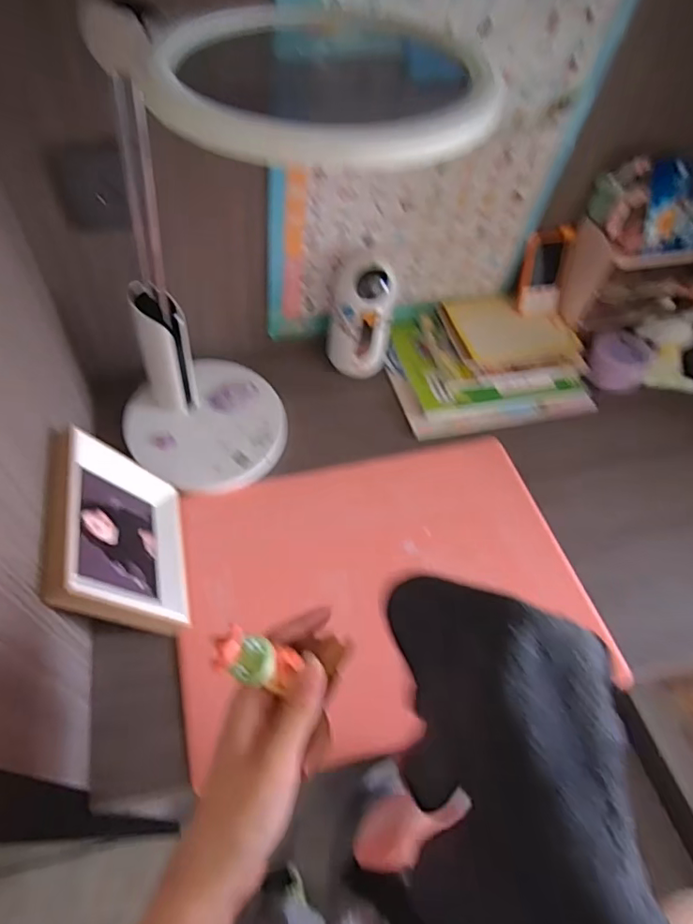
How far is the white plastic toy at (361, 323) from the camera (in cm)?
76.5
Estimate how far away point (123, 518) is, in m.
0.539
